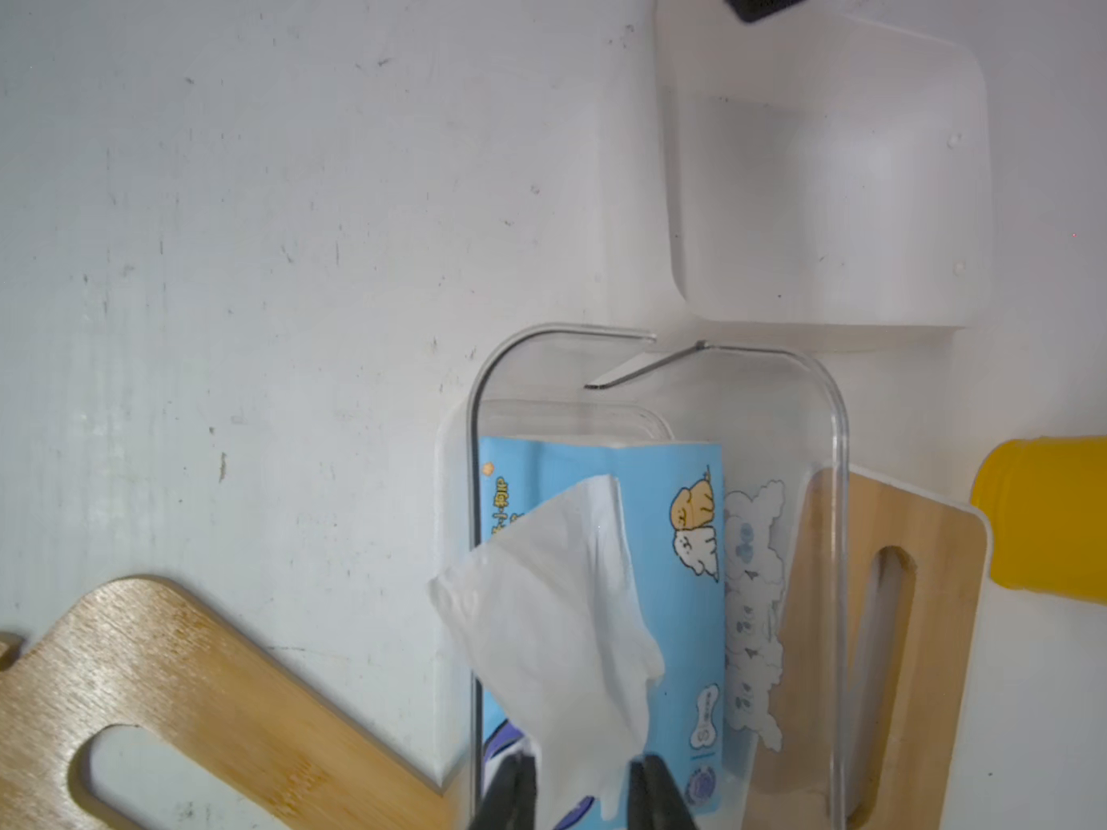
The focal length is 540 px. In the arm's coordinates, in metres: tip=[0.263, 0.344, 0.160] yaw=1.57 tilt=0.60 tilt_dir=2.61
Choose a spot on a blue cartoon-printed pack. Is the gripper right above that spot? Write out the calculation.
Blue cartoon-printed pack: pixel (666, 475)
Spot straight below the gripper: (461, 613)
Gap right in the picture: about 0.065 m
Gap up in the picture: about 0.056 m
Picture right, in the arm's axes = (cos(yaw), sin(yaw)) = (cos(1.57), sin(1.57)) = (0.001, 1.000)
Picture up, in the arm's axes = (-sin(yaw), cos(yaw)) = (-1.000, 0.001)
Move = gap right * picture right + gap up * picture up = 0.065 * (0.001, 1.000) + 0.056 * (-1.000, 0.001) = (-0.056, 0.065) m
New position = tip + move = (0.263, 0.344) + (-0.056, 0.065) = (0.207, 0.409) m
Length of the move = sqrt((-0.056)^2 + 0.065^2) = 0.086 m
Lined up (within 0.02 m)? 0.086 >= 0.02, so no
